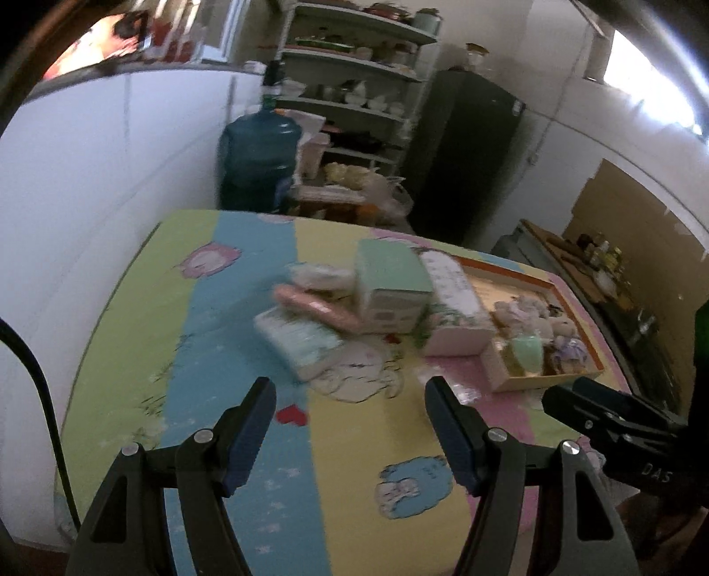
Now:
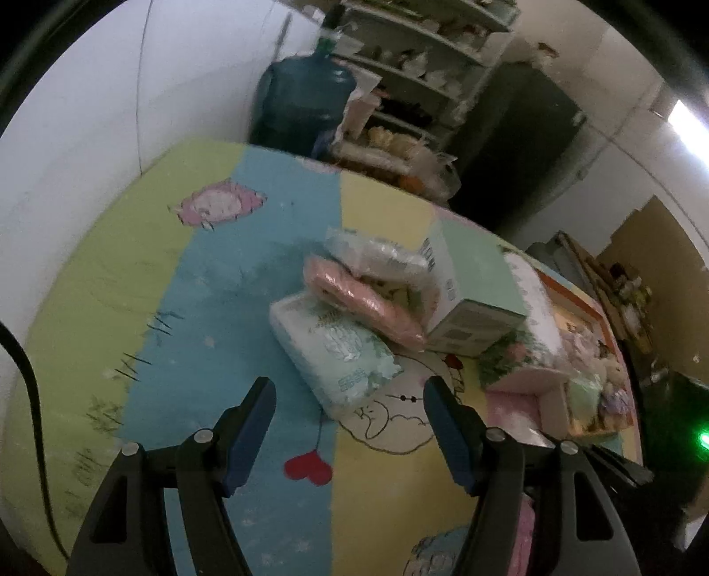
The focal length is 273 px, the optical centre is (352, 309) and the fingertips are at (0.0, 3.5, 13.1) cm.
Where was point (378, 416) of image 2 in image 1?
[335, 378]
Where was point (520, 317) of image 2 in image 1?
[427, 293]
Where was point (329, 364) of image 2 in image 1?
[293, 345]
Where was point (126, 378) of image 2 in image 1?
[165, 378]
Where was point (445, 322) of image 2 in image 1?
[370, 308]
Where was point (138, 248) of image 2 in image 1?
[158, 298]
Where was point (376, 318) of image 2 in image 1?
[321, 314]
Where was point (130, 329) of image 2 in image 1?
[162, 349]
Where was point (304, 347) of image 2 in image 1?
[277, 337]
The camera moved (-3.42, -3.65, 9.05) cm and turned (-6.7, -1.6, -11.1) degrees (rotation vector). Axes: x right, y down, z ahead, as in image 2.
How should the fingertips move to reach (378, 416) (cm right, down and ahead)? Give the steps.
Same point in image 1: (335, 378)
Lens distortion: small
Without the rotation = (335, 378) rotated by (6.7, 1.6, 11.1) degrees = (333, 341)
Shift in y = 341 - 416 = -75 px
Pixels from centre = 341 - 309 = 32 px
Depth = (focal length * move down - pixels from centre * move ahead) / shift = (273 * (-3.65) - 32 * 9.05) / (-75) = (-996.45 - 289.6) / (-75) = -1286.05 / (-75) = 17.1 cm
Right of the camera ≈ 1.8 cm
Down from the camera ≈ 7.1 cm
Offset = (right, down, depth) - fingertips = (1.8, 7.1, 17.1) - (0.0, 3.5, 13.1) = (1.8, 3.6, 4.0) cm
If I closed now, would that point be between the fingertips? no
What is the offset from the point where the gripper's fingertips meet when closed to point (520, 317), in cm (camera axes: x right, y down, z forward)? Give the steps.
Same point in image 1: (427, 293)
Lens distortion: too large to triangulate
Depth by eye ≈ 16.9 cm
Right of the camera ≈ 12.0 cm
Down from the camera ≈ 0.5 cm
Offset = (right, down, depth) - fingertips = (12.0, 0.5, 16.9) - (0.0, 3.5, 13.1) = (12.0, -3.0, 3.8) cm
If I closed now, would that point be between the fingertips? no
